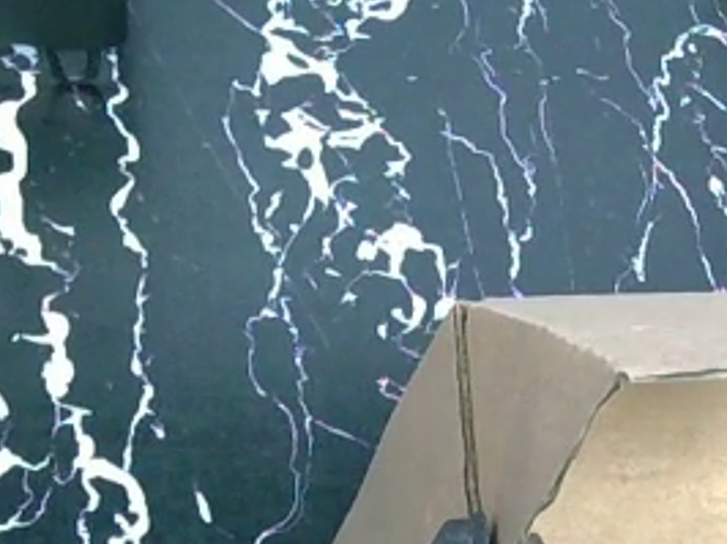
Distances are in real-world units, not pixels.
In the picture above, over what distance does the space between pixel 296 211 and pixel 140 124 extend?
6.1 centimetres

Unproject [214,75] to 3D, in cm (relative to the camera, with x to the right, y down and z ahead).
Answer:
(-5.2, -6.9, 40.5)

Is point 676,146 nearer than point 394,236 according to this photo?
No

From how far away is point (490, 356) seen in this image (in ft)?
0.51

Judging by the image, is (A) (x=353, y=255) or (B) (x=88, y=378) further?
(A) (x=353, y=255)

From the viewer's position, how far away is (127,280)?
360 millimetres

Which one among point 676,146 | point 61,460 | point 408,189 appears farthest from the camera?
point 676,146

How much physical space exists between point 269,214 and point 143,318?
58 millimetres

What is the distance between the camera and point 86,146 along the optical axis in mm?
382

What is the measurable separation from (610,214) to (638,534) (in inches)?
9.69

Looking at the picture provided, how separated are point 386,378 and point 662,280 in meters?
0.12

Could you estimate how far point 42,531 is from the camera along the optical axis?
0.32 metres

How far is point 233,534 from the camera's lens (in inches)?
12.71

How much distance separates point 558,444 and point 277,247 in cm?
25.9

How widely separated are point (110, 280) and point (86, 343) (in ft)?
0.08

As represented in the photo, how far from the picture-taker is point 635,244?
400mm

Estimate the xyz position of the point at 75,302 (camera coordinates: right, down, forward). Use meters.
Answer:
(-0.090, 0.011, 0.353)

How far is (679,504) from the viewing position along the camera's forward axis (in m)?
0.18

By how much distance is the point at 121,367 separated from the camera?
34.4cm

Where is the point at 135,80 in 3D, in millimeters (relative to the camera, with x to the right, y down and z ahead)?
(-78, -65, 398)

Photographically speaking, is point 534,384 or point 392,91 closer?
point 534,384

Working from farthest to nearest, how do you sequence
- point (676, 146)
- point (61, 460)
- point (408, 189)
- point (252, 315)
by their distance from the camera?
point (676, 146), point (408, 189), point (252, 315), point (61, 460)

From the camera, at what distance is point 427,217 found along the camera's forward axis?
390 millimetres
